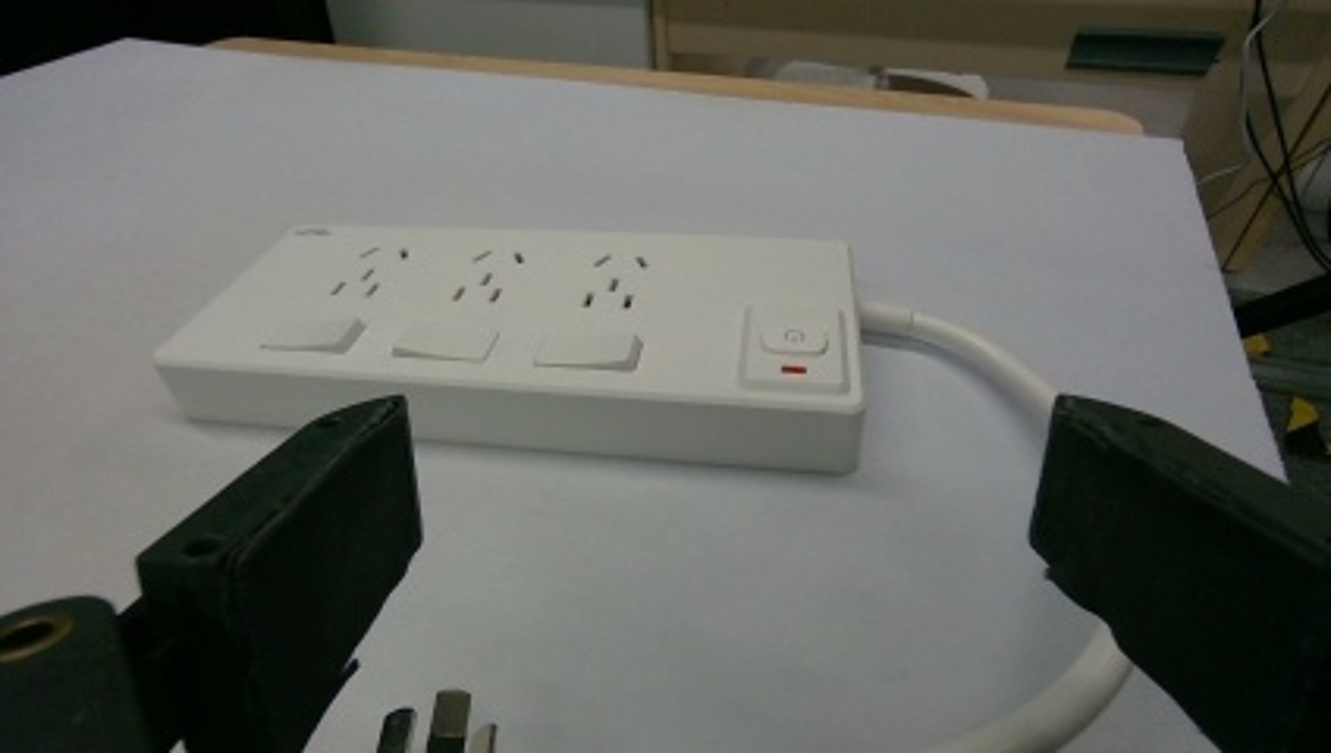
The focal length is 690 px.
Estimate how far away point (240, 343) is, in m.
0.210
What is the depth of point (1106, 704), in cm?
12.7
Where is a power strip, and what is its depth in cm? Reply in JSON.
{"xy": [604, 343], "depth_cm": 19.7}
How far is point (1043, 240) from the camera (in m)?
0.274
